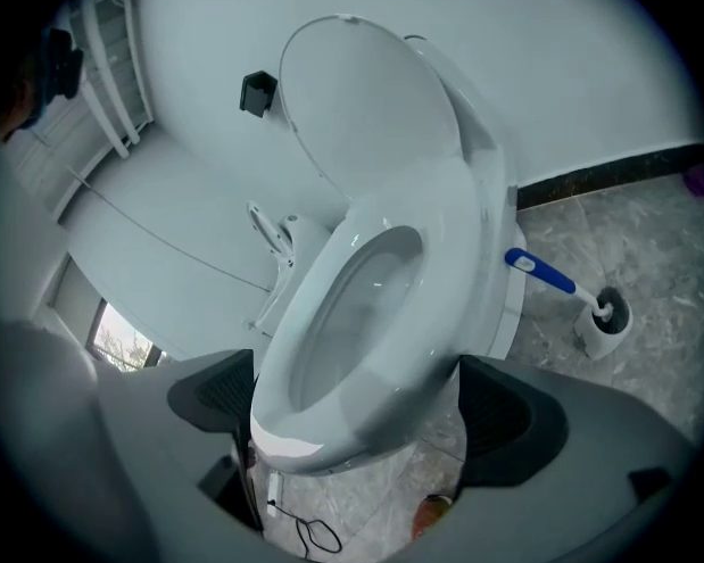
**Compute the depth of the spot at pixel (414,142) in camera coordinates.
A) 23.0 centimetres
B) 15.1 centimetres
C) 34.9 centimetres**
A)

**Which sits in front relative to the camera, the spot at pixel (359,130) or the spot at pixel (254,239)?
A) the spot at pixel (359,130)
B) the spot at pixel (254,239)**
A)

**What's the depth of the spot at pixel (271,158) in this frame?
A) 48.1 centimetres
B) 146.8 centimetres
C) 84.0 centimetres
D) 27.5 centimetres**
C)

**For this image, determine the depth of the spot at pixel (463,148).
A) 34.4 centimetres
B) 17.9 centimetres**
B)

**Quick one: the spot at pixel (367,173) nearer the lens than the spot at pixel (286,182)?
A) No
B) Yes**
B)

